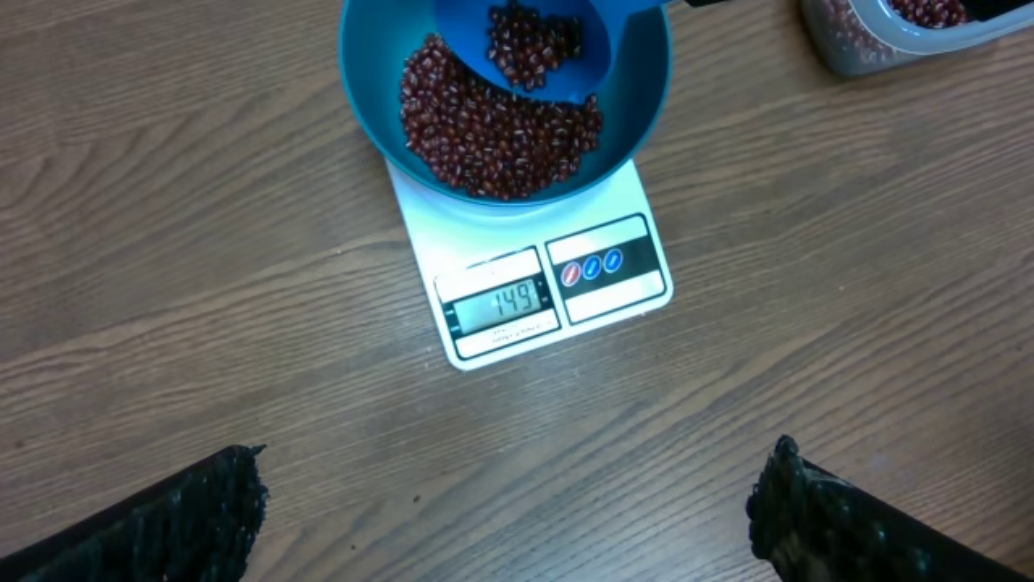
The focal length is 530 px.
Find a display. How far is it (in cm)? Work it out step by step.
Location: (508, 301)
Edges: (457, 319), (537, 293)
Size in the image = √((537 − 457)² + (319 − 293)²) = 84 px
Physical size ≈ 5.3 cm
Depth = focal length × physical size / size in the image = 530 × 5.3 / 84 = 33.4 cm
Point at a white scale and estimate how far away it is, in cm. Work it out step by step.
Location: (543, 272)
Edges: (420, 269), (646, 200)
Size in the image = √((646 − 420)² + (269 − 200)²) = 236 px
Physical size ≈ 15.2 cm
Depth = focal length × physical size / size in the image = 530 × 15.2 / 236 = 34.1 cm
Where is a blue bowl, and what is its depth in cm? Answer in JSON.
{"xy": [385, 25], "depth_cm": 29.2}
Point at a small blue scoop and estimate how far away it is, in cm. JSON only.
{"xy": [464, 23], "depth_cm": 28.7}
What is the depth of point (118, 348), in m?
0.333
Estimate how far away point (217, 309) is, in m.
0.340
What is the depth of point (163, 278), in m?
0.340
